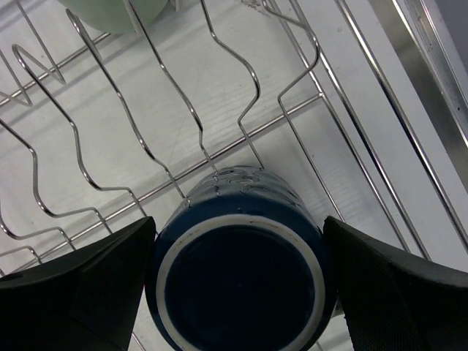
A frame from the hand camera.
- If I add a logo on one half, which half keeps it off the pale green cup at [107, 16], right or left?
= right
- Pushing it away from the image centre, which direction does the pale green cup at [107, 16] go: left or right?
= left
- Using a camera frame where z increases straight out from the lens, is the z value of the dark blue cup at [239, 276] larger than that of the pale green cup at [107, 16]?
= no
